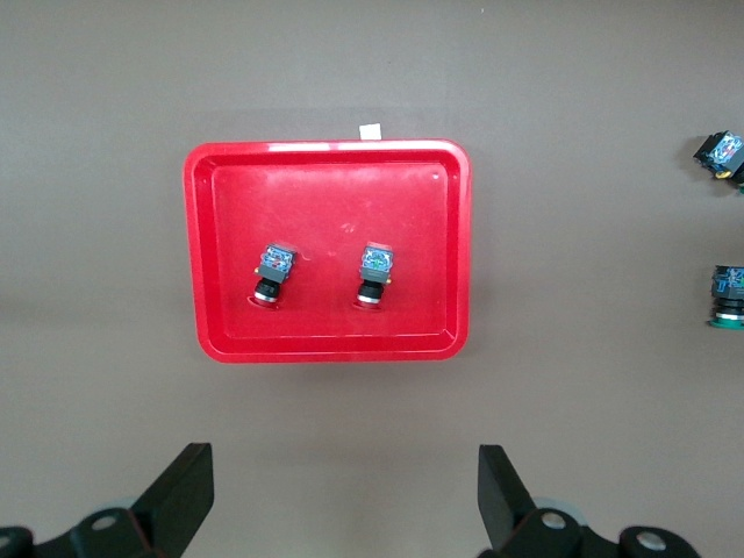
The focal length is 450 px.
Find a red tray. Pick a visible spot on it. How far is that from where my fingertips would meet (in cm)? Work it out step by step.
Where the fingertips would meet: at (347, 454), depth ~ 16.4 cm
Red tray: at (321, 198), depth ~ 54.6 cm
Forward = object depth - fingertip depth = 54.6 - 16.4 = 38.2 cm
Right of the fingertips ~ -5.5 cm
Down from the fingertips ~ -16.6 cm
Straight-line distance = sqrt(forward**2 + right**2 + down**2) = sqrt(38.2**2 + (-5.5)**2 + (-16.6)**2) = 42.0 cm
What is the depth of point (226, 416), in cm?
59.8
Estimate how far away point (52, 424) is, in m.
0.598
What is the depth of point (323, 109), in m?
0.528
